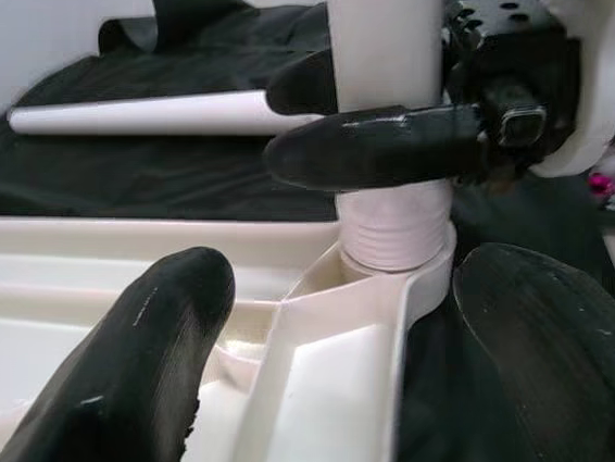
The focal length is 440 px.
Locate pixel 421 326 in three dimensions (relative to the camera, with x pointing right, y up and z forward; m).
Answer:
(0.053, -0.045, 0.206)

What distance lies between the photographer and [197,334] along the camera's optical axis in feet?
0.260

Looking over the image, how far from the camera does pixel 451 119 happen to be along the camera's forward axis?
0.146m

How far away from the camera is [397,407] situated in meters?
0.173

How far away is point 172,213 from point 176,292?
0.244 metres

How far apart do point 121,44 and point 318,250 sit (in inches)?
21.36

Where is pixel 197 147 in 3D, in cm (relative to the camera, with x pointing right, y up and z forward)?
(-9.2, 7.0, 37.3)

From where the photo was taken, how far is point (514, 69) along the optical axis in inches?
5.69

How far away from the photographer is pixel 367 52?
0.485ft

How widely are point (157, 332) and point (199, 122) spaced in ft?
1.082

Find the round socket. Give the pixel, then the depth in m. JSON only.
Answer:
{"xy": [399, 279], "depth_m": 0.204}

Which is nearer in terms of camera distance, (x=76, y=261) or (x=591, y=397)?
(x=591, y=397)

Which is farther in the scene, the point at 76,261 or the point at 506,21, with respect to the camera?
the point at 76,261

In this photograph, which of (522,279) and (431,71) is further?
(431,71)

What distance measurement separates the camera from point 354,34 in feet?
0.480

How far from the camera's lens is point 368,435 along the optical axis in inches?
6.47

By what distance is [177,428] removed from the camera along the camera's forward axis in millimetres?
69

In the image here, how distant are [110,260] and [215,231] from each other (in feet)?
0.235
